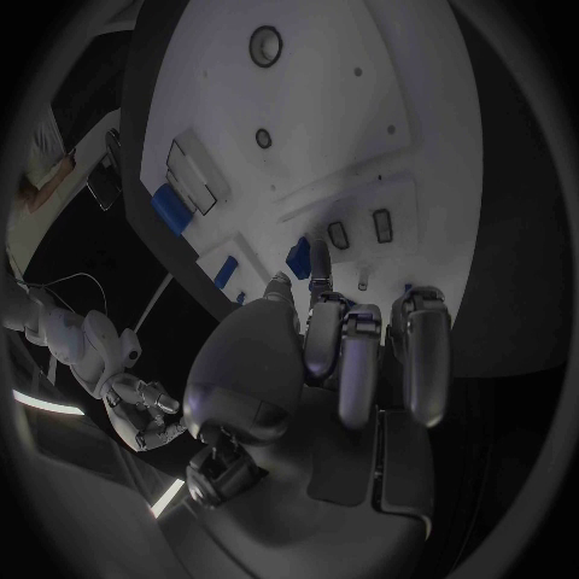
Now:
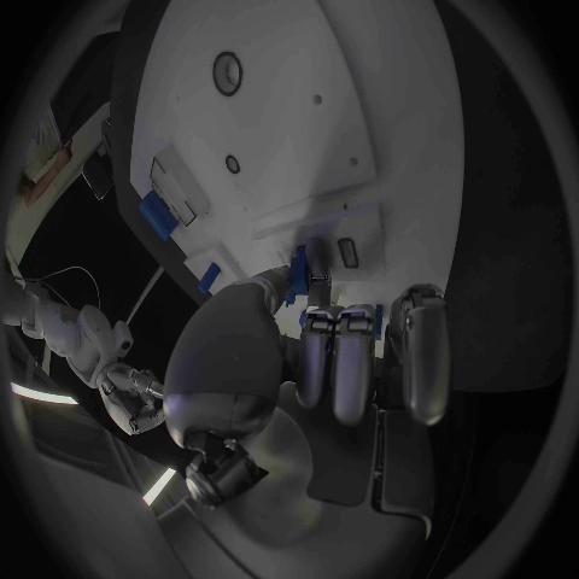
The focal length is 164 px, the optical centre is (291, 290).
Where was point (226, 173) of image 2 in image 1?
[255, 149]
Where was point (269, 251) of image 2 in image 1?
[296, 233]
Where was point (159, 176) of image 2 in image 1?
[178, 160]
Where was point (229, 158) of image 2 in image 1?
[260, 132]
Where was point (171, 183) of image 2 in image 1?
[190, 167]
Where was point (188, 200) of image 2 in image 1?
[209, 184]
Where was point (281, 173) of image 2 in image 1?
[317, 144]
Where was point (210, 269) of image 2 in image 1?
[226, 264]
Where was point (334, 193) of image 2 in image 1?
[368, 165]
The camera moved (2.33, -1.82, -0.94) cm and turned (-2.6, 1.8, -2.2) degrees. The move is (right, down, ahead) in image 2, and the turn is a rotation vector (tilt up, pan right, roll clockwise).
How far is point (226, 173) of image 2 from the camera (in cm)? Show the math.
Same point in image 1: (255, 149)
Lens distortion: too large to triangulate
Depth: about 11.1 cm
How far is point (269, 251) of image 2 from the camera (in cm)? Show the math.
Same point in image 1: (296, 233)
Lens distortion: too large to triangulate
Depth: about 15.6 cm
